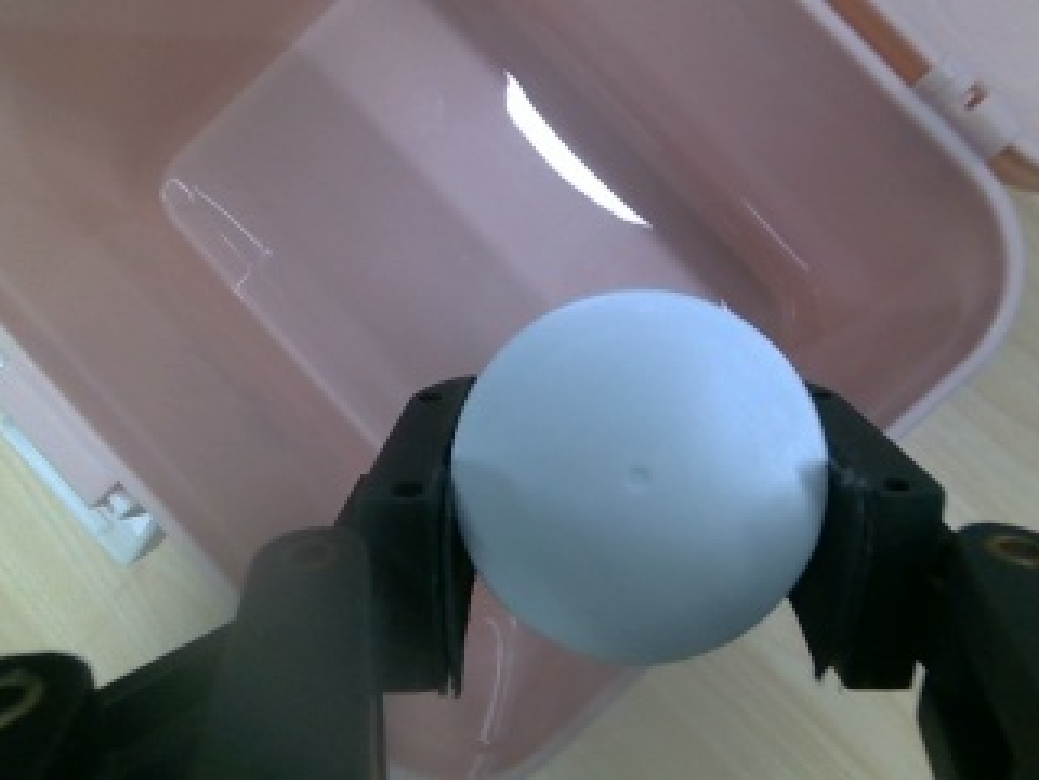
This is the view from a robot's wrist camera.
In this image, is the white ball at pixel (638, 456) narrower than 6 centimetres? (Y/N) Y
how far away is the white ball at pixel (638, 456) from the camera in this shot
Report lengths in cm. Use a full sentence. The range from the camera to the white ball at pixel (638, 456) is 8.0 centimetres.
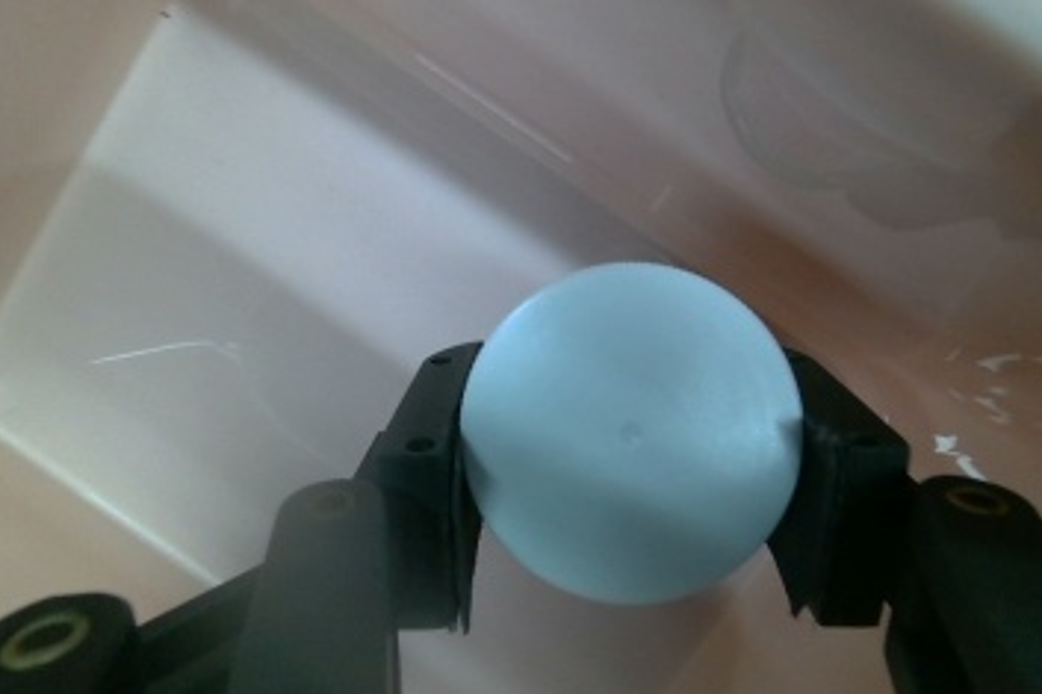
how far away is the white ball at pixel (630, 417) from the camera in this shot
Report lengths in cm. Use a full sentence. The range from the camera to the white ball at pixel (630, 417) is 8.0 centimetres.
